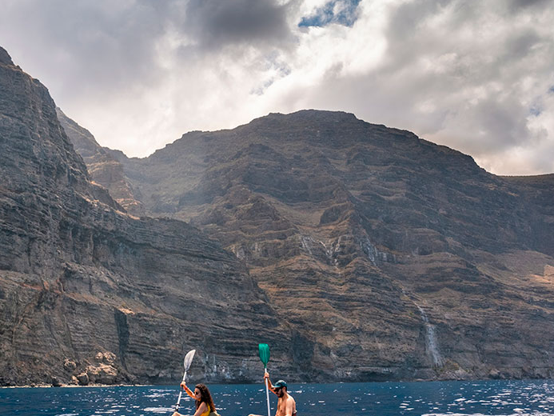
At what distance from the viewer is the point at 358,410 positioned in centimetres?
3847

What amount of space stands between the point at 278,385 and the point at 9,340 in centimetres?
5936

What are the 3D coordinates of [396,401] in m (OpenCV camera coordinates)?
(10.22, 16.67, 51.69)

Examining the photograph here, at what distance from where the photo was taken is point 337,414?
34.7 meters

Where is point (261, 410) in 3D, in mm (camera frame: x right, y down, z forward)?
(-1008, 13164, 38286)

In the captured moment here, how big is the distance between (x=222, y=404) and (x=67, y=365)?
39.6 meters

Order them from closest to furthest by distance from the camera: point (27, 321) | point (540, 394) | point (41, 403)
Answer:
point (41, 403)
point (540, 394)
point (27, 321)

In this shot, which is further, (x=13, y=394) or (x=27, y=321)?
(x=27, y=321)

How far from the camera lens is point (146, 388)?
253ft

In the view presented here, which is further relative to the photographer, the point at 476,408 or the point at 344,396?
the point at 344,396

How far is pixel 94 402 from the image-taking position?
140 ft

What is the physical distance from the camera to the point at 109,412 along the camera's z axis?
111ft

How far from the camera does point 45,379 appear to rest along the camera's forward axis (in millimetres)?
72020

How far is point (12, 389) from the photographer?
2467 inches

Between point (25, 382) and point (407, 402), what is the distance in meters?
46.1

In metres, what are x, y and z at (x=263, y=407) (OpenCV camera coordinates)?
(-0.98, 13.98, 41.31)

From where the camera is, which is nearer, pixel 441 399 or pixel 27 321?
pixel 441 399

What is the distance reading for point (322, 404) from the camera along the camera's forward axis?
45704 millimetres

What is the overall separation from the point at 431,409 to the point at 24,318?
5587 cm

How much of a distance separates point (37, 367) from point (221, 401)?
34230 mm

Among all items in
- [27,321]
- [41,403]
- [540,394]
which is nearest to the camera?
[41,403]

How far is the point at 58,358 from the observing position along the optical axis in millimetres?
76204

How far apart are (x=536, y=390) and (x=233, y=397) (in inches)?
1656
